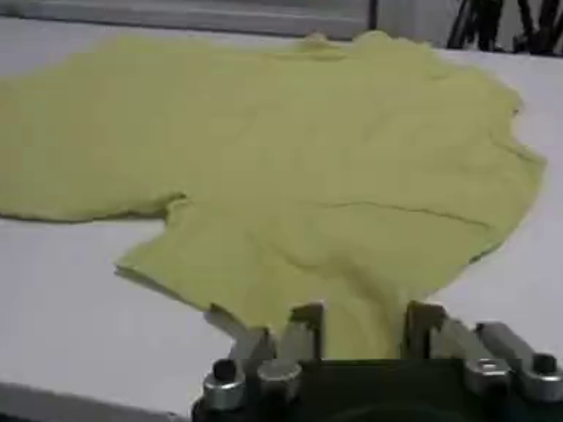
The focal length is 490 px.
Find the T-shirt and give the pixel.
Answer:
(291, 156)

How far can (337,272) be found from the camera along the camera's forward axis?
10.70 inches

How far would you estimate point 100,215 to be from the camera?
0.343 meters

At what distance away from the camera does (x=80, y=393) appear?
0.766ft

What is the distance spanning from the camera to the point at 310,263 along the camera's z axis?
0.917 feet

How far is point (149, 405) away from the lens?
0.736 feet

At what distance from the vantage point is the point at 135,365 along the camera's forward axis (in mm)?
243

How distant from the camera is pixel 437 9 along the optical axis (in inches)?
57.23

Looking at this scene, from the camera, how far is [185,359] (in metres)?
0.242
